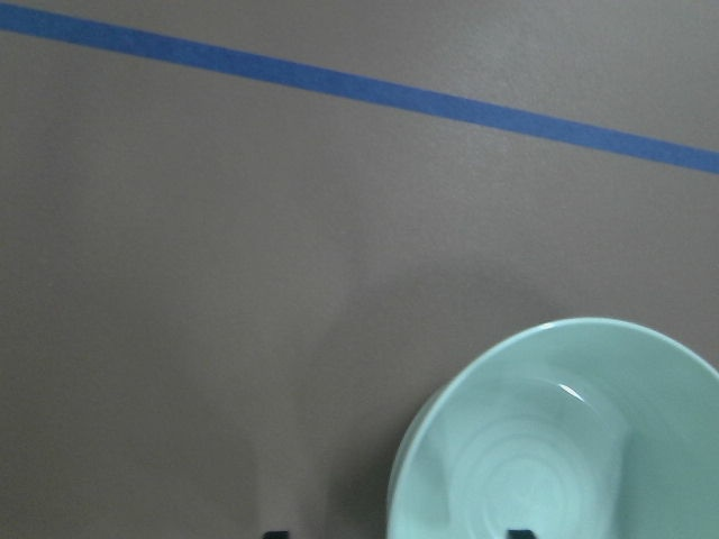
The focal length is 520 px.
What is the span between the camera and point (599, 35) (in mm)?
219

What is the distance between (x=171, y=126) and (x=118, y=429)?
100mm

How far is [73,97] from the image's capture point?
17.1cm

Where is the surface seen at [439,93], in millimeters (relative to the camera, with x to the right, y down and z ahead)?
(31, -69, 200)

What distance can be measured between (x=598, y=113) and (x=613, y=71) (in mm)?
22

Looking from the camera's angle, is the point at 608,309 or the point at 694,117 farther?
the point at 694,117

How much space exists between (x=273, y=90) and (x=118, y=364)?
106 millimetres

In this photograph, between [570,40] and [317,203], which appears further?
[570,40]

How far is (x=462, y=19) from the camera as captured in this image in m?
0.206

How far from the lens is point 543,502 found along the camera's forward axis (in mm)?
182

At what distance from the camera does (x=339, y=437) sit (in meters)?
0.170

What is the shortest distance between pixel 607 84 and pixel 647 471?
0.499 ft

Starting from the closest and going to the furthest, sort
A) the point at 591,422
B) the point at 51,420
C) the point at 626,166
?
the point at 51,420
the point at 591,422
the point at 626,166

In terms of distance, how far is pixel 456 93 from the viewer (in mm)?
202

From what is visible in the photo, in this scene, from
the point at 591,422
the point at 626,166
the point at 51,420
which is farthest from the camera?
the point at 626,166

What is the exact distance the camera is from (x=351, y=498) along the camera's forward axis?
0.170 meters

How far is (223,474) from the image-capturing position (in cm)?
16.3

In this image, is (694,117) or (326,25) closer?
(326,25)

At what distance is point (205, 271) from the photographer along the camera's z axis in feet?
0.559

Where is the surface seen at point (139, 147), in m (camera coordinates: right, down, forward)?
(-0.073, -0.041, 0.173)

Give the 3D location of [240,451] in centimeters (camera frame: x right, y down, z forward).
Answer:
(-3.7, 5.6, 16.4)

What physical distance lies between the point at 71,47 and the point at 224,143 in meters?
0.060

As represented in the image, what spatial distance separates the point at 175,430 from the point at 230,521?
0.108 ft
